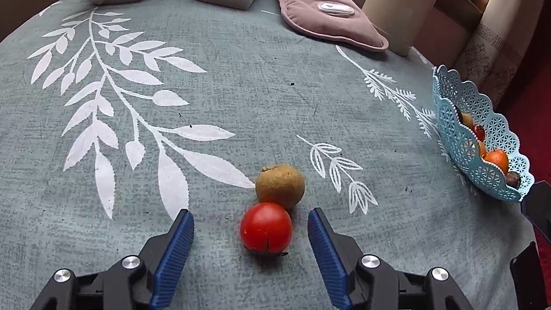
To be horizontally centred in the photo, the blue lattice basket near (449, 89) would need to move left.
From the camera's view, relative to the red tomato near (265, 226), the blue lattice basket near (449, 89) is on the right.
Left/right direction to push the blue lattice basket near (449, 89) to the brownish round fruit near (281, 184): left.
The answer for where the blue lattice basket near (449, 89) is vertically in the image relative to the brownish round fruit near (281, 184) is up.
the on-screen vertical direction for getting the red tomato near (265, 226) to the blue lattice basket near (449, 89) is up
